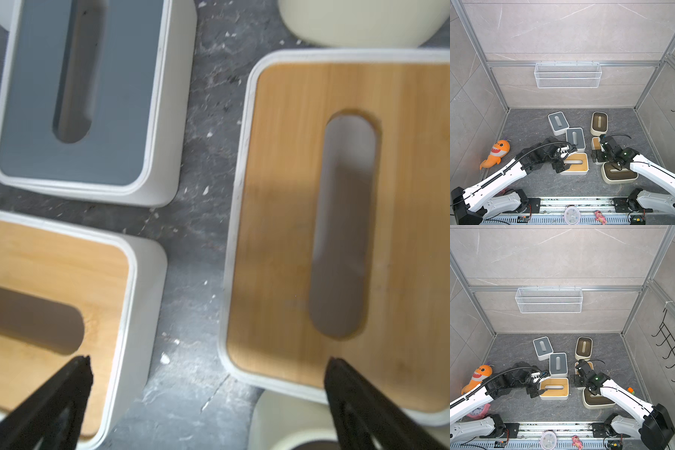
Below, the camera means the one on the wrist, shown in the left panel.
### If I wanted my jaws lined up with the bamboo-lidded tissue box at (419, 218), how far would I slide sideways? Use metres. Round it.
Right 0.11 m

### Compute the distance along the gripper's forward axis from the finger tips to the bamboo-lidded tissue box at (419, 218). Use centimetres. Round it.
About 6 cm

